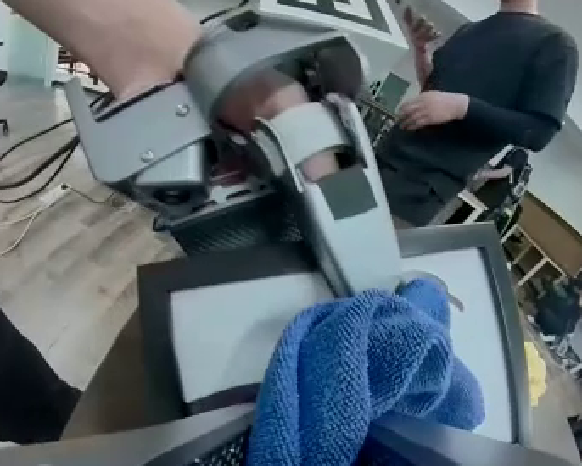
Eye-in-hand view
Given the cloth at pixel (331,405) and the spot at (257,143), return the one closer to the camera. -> the cloth at pixel (331,405)
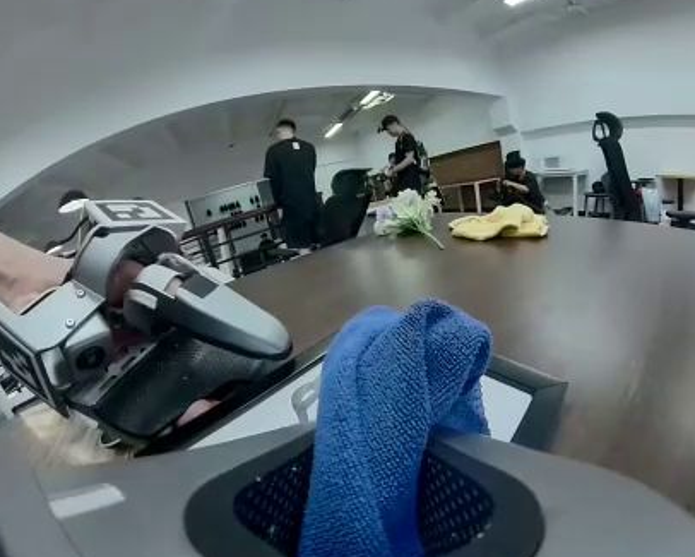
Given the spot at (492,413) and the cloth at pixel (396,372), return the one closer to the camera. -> the cloth at pixel (396,372)
